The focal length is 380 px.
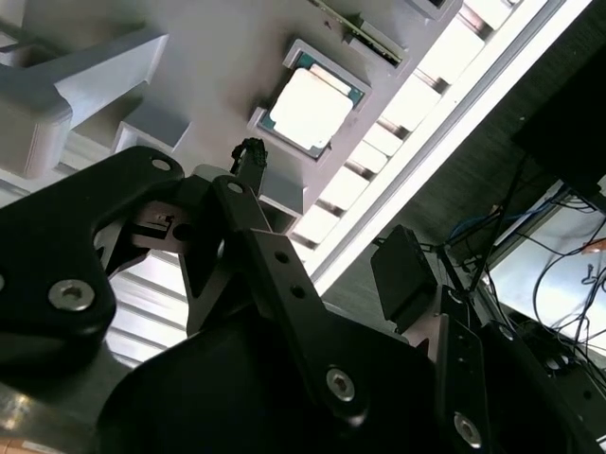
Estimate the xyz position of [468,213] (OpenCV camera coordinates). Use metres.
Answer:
(0.585, -0.038, 1.315)

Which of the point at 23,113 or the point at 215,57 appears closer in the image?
the point at 23,113

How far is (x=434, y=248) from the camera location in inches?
49.01

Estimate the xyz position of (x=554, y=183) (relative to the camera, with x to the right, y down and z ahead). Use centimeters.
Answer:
(72.6, -11.8, 106.7)

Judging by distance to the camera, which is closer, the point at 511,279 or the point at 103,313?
the point at 103,313

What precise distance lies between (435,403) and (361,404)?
0.02 m

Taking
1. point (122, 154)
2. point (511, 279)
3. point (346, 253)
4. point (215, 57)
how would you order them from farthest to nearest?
point (511, 279) → point (346, 253) → point (215, 57) → point (122, 154)

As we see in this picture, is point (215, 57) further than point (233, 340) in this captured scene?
Yes

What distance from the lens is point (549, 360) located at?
1.64m

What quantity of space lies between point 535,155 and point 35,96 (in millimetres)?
1207

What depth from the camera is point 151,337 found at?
39.1 centimetres

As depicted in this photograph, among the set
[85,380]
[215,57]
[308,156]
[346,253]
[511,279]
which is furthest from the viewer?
[511,279]

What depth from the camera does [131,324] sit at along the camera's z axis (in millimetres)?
380

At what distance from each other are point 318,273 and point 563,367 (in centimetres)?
182.3

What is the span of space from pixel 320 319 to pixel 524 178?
133.4cm

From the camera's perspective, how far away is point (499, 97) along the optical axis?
0.845 ft

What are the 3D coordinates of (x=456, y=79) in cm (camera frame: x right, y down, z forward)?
(10.4, -9.7, 25.1)

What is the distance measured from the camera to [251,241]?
0.09 metres

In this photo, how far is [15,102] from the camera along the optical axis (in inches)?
4.45

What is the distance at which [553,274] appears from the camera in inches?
50.84

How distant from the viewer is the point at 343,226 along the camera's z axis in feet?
1.04

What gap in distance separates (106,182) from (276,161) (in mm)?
191
